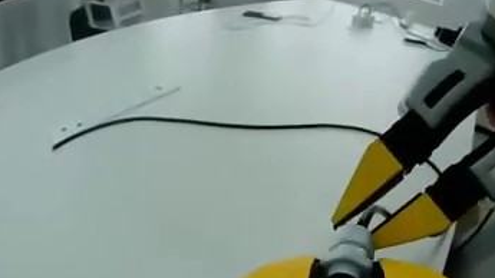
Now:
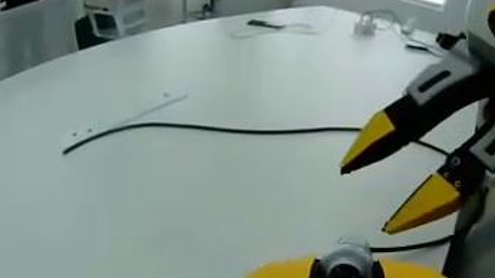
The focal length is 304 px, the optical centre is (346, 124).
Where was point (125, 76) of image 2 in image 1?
[119, 68]
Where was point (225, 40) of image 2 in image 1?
[221, 32]
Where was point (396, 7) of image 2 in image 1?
[394, 1]
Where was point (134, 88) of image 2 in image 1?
[127, 80]
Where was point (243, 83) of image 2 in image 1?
[238, 76]
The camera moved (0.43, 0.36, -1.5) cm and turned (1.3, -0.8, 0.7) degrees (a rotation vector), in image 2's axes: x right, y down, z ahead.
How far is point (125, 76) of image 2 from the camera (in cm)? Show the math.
Same point in image 1: (119, 68)
Lens distortion: too large to triangulate
Estimated depth ≈ 62.8 cm
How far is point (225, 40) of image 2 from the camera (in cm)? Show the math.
Same point in image 1: (221, 32)
Lens distortion: too large to triangulate
Estimated depth ≈ 100.0 cm
